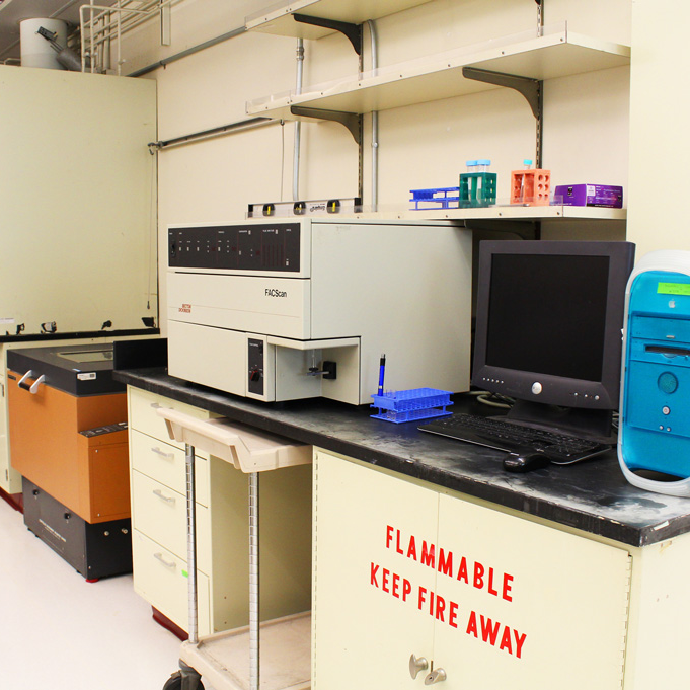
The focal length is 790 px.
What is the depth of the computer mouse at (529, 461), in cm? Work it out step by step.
Opposite edges: (503, 467), (550, 459)
Actual span: about 8.6 cm
Apparent span = sqrt((550 - 503)^2 + (467 - 459)^2) = 48 px
Depth = focal length * actual span / apparent span = 790 * 8.6 / 48 = 141.5 cm
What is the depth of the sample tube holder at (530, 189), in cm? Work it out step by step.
Opposite edges: (511, 186), (550, 186)
Actual span: about 9.2 cm
Apparent span = 550 - 511 = 39 px
Depth = focal length * actual span / apparent span = 790 * 9.2 / 39 = 186.4 cm
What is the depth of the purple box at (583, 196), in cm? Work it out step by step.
Opposite edges: (554, 193), (623, 196)
Actual span: about 15.6 cm
Apparent span = sqrt((623 - 554)^2 + (196 - 193)^2) = 69 px
Depth = focal length * actual span / apparent span = 790 * 15.6 / 69 = 178.6 cm
